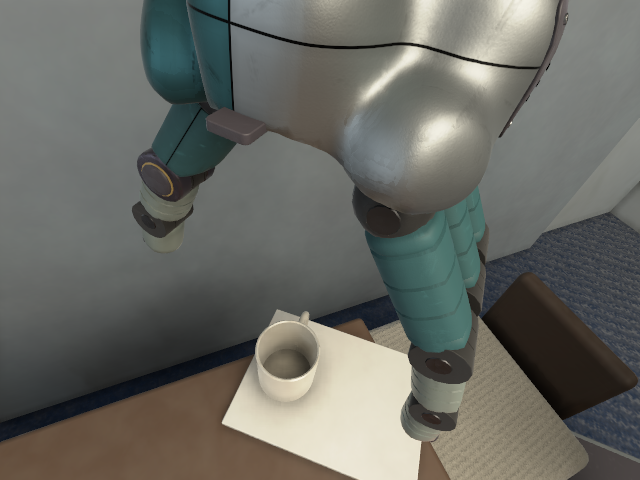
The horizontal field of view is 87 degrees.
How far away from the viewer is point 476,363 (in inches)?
35.52

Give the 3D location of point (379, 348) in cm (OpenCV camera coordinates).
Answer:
(10.2, 18.6, 58.2)

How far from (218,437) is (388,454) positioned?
0.785 ft

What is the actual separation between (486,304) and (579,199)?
0.913m

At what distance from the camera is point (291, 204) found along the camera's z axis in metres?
0.967

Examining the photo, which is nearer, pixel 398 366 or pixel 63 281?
pixel 398 366

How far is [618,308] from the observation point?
1.771 m

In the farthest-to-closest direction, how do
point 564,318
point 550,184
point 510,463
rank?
point 550,184 → point 564,318 → point 510,463

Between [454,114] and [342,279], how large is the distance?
131.8 cm

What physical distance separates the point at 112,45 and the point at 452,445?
3.357 ft

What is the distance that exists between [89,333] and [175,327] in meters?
0.246

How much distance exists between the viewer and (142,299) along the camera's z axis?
1003 mm

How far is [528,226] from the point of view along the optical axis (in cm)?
177.2

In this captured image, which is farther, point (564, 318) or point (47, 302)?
point (47, 302)

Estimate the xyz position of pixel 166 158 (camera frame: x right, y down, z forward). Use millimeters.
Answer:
(-87, -46, 194)

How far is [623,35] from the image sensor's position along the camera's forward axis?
101.4cm

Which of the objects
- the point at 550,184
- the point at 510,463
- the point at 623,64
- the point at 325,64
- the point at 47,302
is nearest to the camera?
the point at 325,64

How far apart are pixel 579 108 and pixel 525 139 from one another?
0.216m

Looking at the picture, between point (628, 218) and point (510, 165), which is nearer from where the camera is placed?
point (510, 165)

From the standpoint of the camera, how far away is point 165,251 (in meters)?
0.281

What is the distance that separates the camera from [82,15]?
1.668 feet

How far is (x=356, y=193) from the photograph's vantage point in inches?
4.71

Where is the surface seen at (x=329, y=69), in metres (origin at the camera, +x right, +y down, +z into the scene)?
(0.002, -0.043, 0.086)
